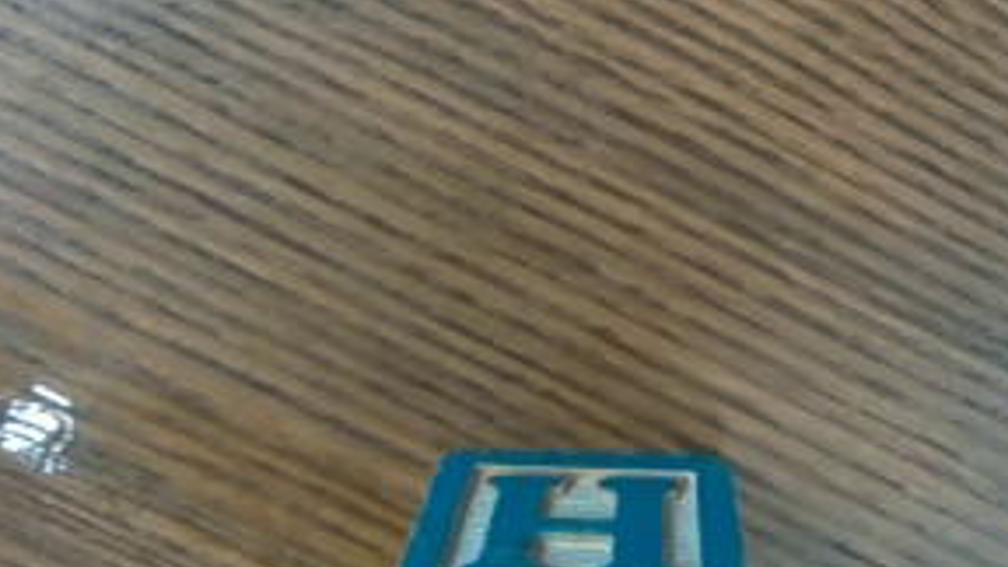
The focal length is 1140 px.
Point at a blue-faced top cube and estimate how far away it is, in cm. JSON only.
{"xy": [572, 533], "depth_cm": 10.2}
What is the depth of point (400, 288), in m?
0.114
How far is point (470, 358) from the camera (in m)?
0.116
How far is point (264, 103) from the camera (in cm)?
10.9
